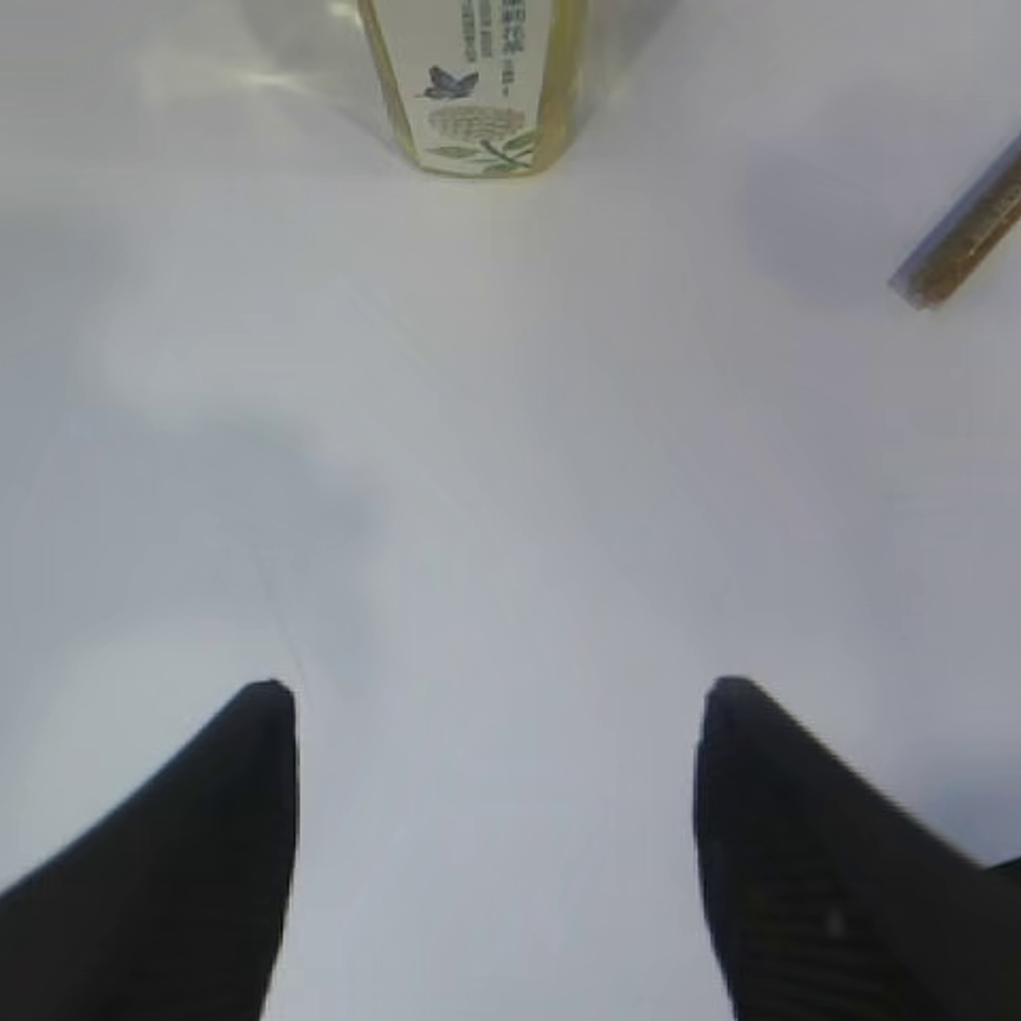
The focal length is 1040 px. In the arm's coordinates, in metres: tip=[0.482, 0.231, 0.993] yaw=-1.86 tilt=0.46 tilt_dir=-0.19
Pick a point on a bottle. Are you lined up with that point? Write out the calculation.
Bottle: pixel (477, 73)
Going straight down, the gripper lands at: (515, 632)
Offset right in the image ≈ -0.011 m
Offset up in the image ≈ 0.152 m
Image right, in the arm's axes = (cos(yaw), sin(yaw)) = (cos(-1.86), sin(-1.86)) = (-0.285, -0.958)
Image up, in the arm's axes = (-sin(yaw), cos(yaw)) = (0.958, -0.285)
Move = offset right × image right + offset up × image up = -0.011 × (-0.285, -0.958) + 0.152 × (0.958, -0.285) = (0.149, -0.033) m
Goal = tip + move = (0.482, 0.231) + (0.149, -0.033) = (0.631, 0.198) m
Distance to move = √(0.149² + (-0.033)²) = 0.153 m
Lined up (within 0.02 m)? 0.153 ≥ 0.02, so no
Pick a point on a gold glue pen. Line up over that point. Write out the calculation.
Gold glue pen: pixel (949, 264)
Going straight down, the gripper lands at: (515, 632)
Offset right in the image ≈ 0.140 m
Offset up in the image ≈ 0.121 m
Image right, in the arm's axes = (cos(yaw), sin(yaw)) = (cos(-1.86), sin(-1.86)) = (-0.285, -0.958)
Image up, in the arm's axes = (-sin(yaw), cos(yaw)) = (0.958, -0.285)
Move = offset right × image right + offset up × image up = 0.140 × (-0.285, -0.958) + 0.121 × (0.958, -0.285) = (0.076, -0.169) m
Goal = tip + move = (0.482, 0.231) + (0.076, -0.169) = (0.558, 0.062) m
Distance to move = √(0.076² + (-0.169)²) = 0.185 m
Lined up already (within 0.02 m)? 0.185 ≥ 0.02, so no
